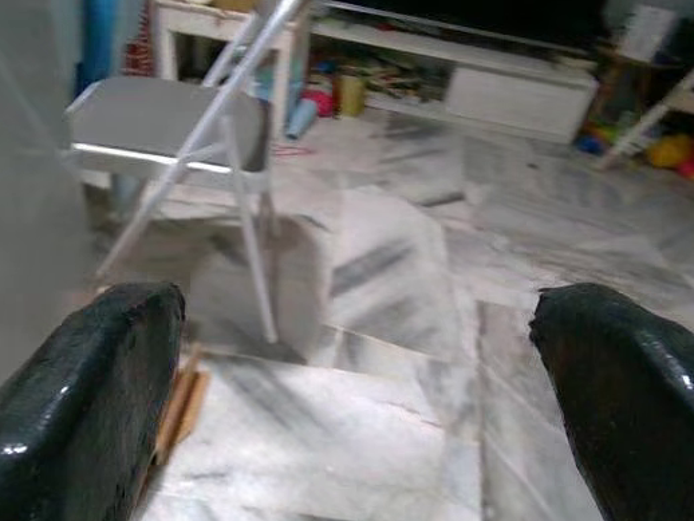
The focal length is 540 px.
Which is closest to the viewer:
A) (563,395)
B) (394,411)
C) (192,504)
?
(563,395)

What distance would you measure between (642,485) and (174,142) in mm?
936

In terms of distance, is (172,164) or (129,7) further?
(129,7)

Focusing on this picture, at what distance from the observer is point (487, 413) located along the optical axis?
42.46 inches

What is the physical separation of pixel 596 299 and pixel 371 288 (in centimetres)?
123.9

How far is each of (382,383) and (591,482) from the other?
40.44 inches

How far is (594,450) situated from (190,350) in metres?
1.045

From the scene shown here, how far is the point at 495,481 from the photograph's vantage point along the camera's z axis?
0.960 metres

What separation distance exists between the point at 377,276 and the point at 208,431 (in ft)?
1.961

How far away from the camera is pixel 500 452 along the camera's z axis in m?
1.012

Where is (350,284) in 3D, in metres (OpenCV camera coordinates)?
(0.008, 0.058, 1.318)

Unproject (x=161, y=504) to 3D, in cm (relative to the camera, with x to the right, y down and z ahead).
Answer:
(-28.3, 37.2, 81.0)

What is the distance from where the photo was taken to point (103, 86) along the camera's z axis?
1037mm

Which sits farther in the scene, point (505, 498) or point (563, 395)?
point (505, 498)

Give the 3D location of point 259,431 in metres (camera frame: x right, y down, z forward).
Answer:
(-0.154, 0.301, 0.944)

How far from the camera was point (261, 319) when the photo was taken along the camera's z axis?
1.075 meters

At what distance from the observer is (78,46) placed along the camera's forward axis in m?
1.009

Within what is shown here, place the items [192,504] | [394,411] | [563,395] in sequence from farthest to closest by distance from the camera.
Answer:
[394,411]
[192,504]
[563,395]

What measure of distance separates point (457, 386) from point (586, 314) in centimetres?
108.2

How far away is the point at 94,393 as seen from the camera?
6.2 centimetres

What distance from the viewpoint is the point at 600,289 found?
0.091 meters

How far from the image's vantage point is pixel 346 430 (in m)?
0.983
